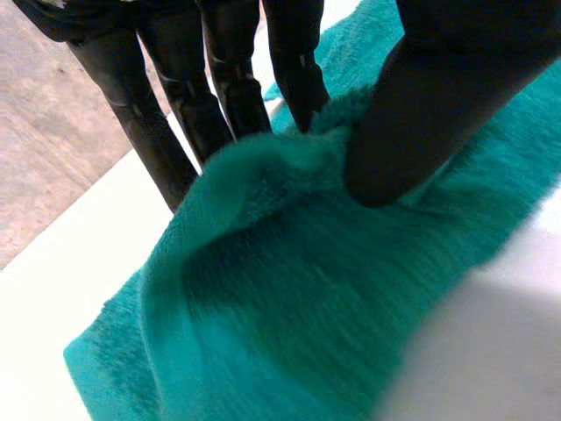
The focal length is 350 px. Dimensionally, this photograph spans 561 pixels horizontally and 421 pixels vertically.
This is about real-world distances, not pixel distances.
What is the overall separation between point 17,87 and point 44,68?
0.046 m

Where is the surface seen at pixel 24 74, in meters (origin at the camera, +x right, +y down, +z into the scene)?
(-0.370, -0.200, 0.492)

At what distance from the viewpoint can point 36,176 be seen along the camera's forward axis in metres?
0.512

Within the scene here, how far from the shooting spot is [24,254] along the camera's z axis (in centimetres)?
46.0

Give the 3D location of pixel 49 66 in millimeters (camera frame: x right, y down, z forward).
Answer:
(-346, -220, 509)

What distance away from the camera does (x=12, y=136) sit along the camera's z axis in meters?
0.489

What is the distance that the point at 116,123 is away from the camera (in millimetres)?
575

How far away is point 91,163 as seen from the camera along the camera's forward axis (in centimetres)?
55.9

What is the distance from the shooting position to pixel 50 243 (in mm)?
453

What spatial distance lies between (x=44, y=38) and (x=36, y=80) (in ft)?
0.209

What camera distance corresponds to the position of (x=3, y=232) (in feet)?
1.621

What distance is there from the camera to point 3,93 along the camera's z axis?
0.478 meters

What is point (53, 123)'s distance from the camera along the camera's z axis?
520mm

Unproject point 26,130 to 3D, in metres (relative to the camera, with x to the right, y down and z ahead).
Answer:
(-0.373, -0.122, 0.500)

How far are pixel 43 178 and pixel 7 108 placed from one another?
10.5 centimetres
